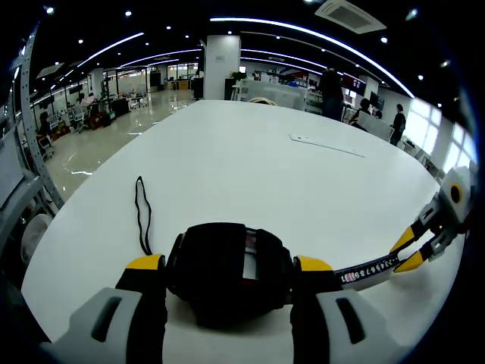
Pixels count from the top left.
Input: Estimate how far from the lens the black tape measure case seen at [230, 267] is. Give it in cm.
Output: 6.9 centimetres
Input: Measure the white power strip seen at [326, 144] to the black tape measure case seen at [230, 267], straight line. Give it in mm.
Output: 512 millimetres
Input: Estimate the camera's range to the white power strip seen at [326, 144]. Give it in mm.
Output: 449 millimetres
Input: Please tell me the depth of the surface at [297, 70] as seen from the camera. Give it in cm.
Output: 457.9 centimetres
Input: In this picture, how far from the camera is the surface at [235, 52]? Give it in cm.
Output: 400.4 centimetres
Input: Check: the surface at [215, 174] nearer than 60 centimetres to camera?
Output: yes
